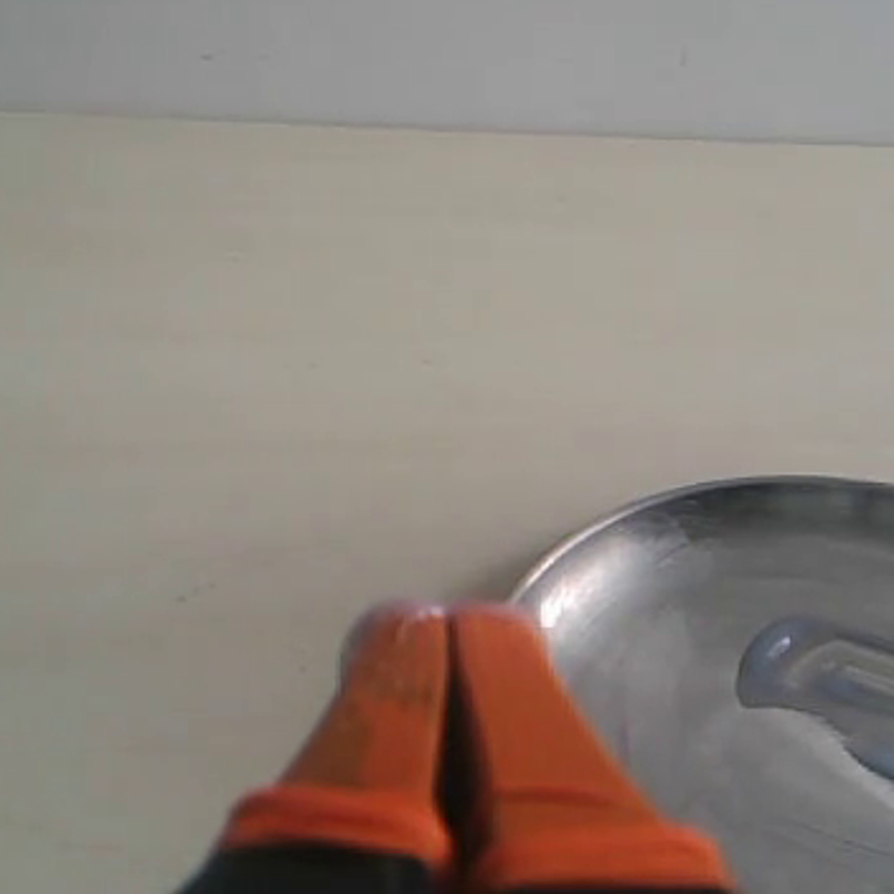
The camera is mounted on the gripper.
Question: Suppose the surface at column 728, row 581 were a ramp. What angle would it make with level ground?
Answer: Approx. 11°.

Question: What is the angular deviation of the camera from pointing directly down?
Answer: Approx. 53°.

